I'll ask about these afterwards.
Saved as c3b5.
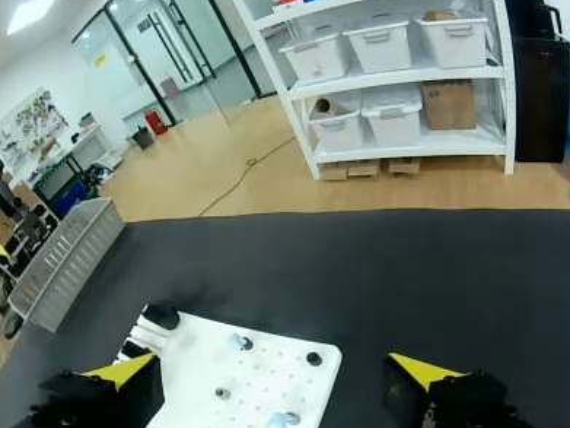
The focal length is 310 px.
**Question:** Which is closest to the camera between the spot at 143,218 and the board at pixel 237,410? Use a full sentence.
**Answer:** Between the spot at 143,218 and the board at pixel 237,410, the lens is nearest to the board at pixel 237,410.

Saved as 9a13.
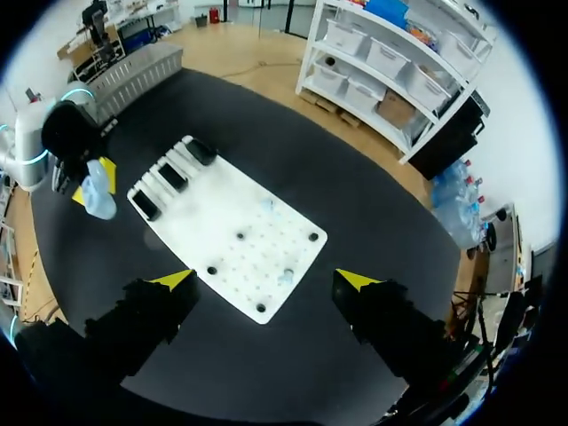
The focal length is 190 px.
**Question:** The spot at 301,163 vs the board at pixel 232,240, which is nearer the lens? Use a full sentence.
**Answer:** Between the spot at 301,163 and the board at pixel 232,240, the one more in the foreground is the board at pixel 232,240.

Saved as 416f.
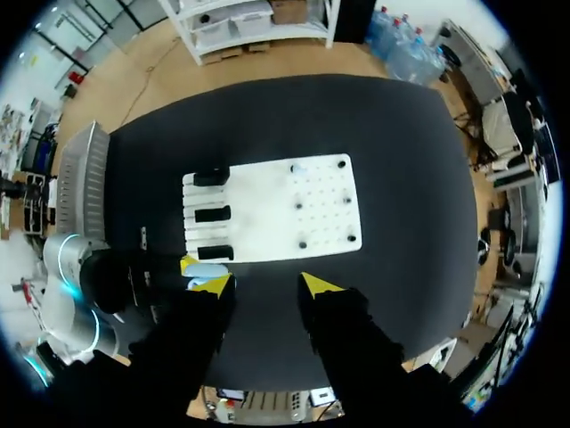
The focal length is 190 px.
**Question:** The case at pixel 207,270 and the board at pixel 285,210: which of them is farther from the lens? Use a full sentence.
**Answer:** Looking at the case at pixel 207,270 and the board at pixel 285,210, the one further back is the board.

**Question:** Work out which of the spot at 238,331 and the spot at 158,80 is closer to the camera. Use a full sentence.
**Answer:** Depth-wise, of the spot at 238,331 and the spot at 158,80, the nearer is the spot at 238,331.

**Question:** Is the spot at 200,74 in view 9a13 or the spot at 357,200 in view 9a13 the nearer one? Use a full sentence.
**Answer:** The nearer to the camera, of the spot at 200,74 in view 9a13 and the spot at 357,200 in view 9a13, is the spot at 357,200 in view 9a13.

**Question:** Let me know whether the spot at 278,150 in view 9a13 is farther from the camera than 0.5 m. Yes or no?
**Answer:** No

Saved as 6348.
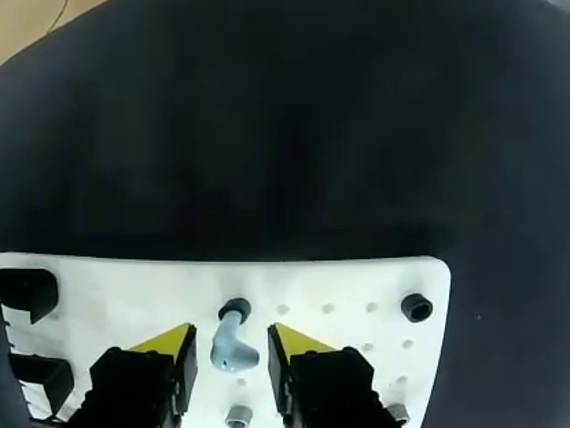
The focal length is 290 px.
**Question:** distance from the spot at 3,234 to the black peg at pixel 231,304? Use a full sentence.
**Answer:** The spot at 3,234 and the black peg at pixel 231,304 are 0.20 m apart.

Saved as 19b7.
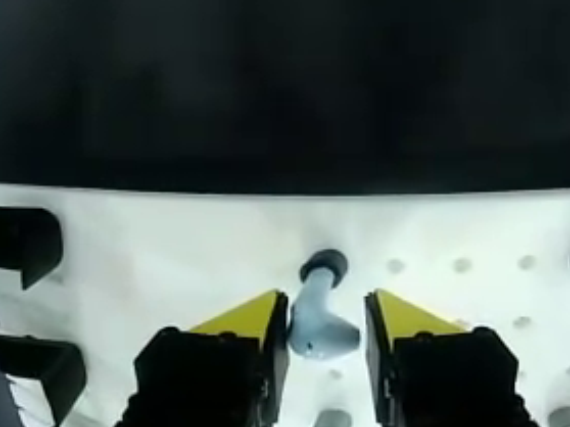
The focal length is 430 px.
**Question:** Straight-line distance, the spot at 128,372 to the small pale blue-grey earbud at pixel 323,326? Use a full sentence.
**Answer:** A string stretched from the spot at 128,372 to the small pale blue-grey earbud at pixel 323,326 would measure 0.11 m.

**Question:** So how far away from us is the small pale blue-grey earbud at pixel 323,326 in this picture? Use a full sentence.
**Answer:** The small pale blue-grey earbud at pixel 323,326 has a depth from the camera of 0.10 m.

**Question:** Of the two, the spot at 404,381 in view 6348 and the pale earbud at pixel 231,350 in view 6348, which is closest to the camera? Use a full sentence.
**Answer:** Between the spot at 404,381 in view 6348 and the pale earbud at pixel 231,350 in view 6348, the one closer to the camera is the pale earbud at pixel 231,350 in view 6348.

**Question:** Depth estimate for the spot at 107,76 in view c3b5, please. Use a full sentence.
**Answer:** Measured from the camera, the spot at 107,76 in view c3b5 is 3.74 m away.

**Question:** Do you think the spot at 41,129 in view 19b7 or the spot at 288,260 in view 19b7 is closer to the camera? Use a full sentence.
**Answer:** Depth-wise, of the spot at 41,129 in view 19b7 and the spot at 288,260 in view 19b7, the nearer is the spot at 288,260 in view 19b7.

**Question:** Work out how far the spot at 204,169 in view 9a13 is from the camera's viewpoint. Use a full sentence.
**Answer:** The estimated depth of the spot at 204,169 in view 9a13 from the camera is 0.28 m.

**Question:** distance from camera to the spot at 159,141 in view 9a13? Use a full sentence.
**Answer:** The distance between the lens and the spot at 159,141 in view 9a13 is 0.30 m.

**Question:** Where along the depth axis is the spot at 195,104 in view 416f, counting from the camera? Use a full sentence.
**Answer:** The spot at 195,104 in view 416f lies at roughly 0.33 m from the camera.

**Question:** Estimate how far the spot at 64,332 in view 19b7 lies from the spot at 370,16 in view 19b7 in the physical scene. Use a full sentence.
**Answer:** A string stretched from the spot at 370,16 in view 19b7 to the spot at 64,332 in view 19b7 would measure 0.19 m.

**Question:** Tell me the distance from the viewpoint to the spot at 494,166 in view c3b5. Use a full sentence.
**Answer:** The spot at 494,166 in view c3b5 has a depth from the camera of 1.37 m.

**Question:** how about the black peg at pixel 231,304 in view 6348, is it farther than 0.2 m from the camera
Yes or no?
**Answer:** No

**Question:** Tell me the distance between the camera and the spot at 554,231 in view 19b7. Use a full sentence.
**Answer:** Looking through the camera, the spot at 554,231 in view 19b7 is about 0.11 m away.

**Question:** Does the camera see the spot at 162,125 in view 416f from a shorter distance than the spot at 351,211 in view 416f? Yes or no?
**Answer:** No

